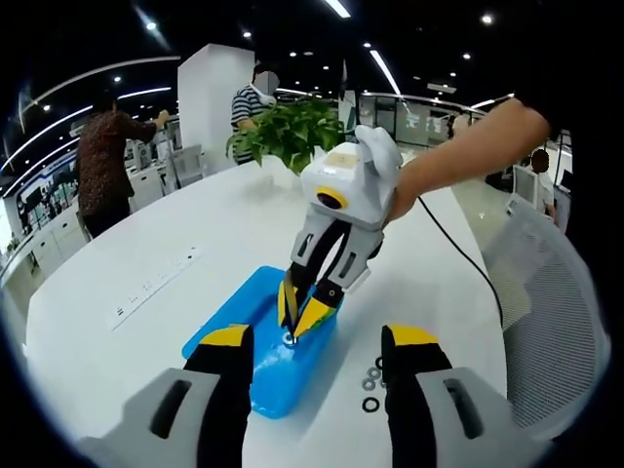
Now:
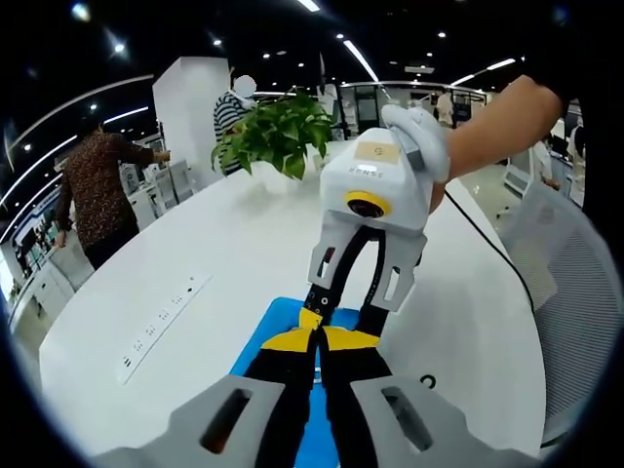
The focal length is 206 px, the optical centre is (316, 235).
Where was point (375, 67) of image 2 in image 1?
[399, 80]
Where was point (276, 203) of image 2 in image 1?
[280, 195]
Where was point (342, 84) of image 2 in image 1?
[364, 92]
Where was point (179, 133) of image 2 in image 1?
[197, 117]
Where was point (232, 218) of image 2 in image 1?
[237, 203]
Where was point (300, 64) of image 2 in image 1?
[325, 67]
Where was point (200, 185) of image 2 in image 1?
[211, 170]
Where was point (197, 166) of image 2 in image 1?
[211, 152]
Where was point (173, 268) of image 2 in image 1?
[176, 238]
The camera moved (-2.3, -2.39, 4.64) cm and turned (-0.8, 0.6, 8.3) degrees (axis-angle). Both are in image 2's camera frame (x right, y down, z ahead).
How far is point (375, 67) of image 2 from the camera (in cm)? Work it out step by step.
In image 1: (399, 80)
Lens distortion: too large to triangulate
Depth by eye ≈ 386.8 cm
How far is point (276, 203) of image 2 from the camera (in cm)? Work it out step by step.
In image 1: (280, 195)
Lens distortion: small
Without the rotation = (280, 195) rotated by (0.8, -0.6, -8.3) degrees = (272, 198)
Shift in y = 198 − 203 = -5 px, too small to triangulate
Depth by eye ≈ 62.1 cm
